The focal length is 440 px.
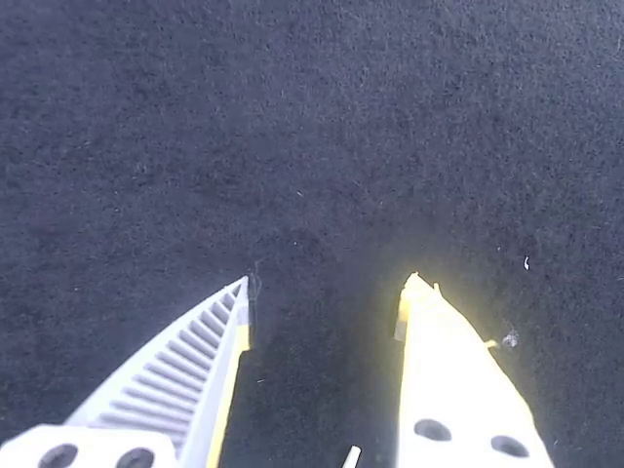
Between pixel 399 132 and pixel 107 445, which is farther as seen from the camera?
pixel 399 132

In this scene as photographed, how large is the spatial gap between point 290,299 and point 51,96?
10.6cm

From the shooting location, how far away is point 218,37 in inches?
6.11

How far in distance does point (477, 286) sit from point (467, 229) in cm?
2.6

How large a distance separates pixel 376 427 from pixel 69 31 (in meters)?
0.19

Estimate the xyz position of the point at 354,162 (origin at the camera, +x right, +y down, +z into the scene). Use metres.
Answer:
(0.021, -0.026, 0.176)

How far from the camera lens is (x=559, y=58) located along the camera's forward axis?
210 millimetres

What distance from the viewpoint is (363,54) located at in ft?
0.57

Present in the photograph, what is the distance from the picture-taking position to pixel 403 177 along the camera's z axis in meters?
0.18

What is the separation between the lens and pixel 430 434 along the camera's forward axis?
0.254 feet

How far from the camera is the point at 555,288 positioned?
0.22m

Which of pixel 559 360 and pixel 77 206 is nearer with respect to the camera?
pixel 77 206

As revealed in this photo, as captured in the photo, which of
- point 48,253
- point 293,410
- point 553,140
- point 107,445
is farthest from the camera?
point 553,140

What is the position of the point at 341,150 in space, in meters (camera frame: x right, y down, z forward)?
(0.016, -0.031, 0.174)

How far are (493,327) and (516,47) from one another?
12.7 centimetres

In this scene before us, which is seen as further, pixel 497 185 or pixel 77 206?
pixel 497 185

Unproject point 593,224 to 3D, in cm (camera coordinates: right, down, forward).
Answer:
(14.7, -0.2, 22.4)

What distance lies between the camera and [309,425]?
6.95 inches

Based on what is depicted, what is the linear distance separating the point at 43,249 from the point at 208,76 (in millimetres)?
79

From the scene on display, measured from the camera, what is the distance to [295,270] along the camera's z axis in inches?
6.70

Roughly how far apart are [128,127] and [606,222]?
23.0 centimetres

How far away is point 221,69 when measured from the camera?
156 millimetres

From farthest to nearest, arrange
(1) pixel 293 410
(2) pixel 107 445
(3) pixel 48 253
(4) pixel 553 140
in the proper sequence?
(4) pixel 553 140, (1) pixel 293 410, (3) pixel 48 253, (2) pixel 107 445
